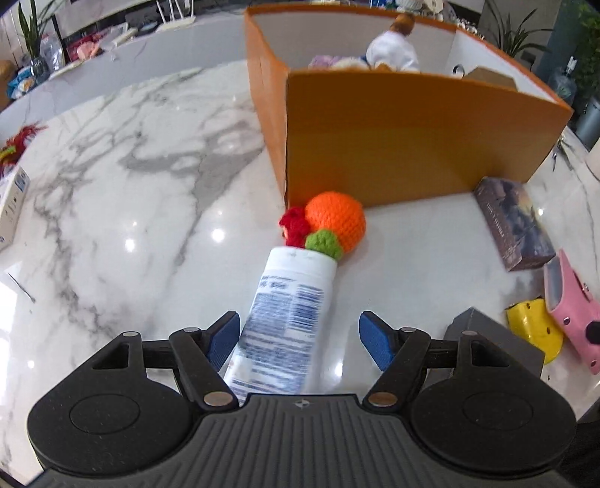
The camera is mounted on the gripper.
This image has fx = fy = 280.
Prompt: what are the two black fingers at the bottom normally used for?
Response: gripping and picking things up

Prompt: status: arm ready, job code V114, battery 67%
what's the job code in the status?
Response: V114

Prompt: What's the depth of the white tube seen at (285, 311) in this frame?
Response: about 14.8 cm

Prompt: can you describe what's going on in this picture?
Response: a black gripper with blue-lined fingers is reaching over a shiny marble surface, with a white printed container between its fingers. small crocheted pieces in orange, red and green sit just past it, in front of a big orange box with a few things inside. off to the right there are some small boxes plus a yellow item and a pink one.

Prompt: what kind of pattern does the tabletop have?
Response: grey marble veining on white

